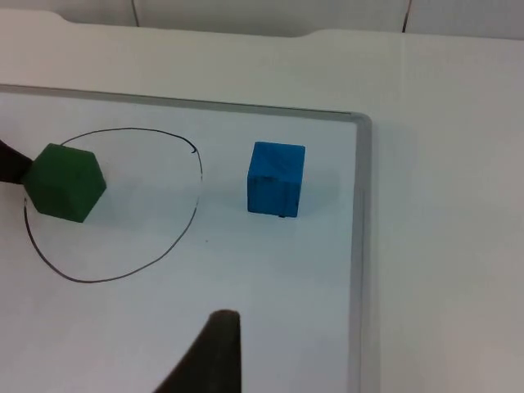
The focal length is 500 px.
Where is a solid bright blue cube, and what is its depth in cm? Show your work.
Pixel: (277, 163)
Opposite edges: (270, 214), (279, 143)
Apparent size = √((279 - 270)² + (214 - 143)²) = 72 px
True size ≈ 6.9 cm
Depth = focal length × true size / apparent size = 500 × 6.9 / 72 = 47.9 cm
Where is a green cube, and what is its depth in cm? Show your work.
Pixel: (64, 184)
Opposite edges: (43, 213), (86, 151)
Apparent size = √((86 - 43)² + (213 - 151)²) = 75 px
True size ≈ 7.1 cm
Depth = focal length × true size / apparent size = 500 × 7.1 / 75 = 47.3 cm
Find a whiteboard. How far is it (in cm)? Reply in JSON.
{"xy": [115, 336], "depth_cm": 40.8}
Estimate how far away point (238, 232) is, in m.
0.476
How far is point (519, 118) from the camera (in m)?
0.591
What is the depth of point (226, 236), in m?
0.474
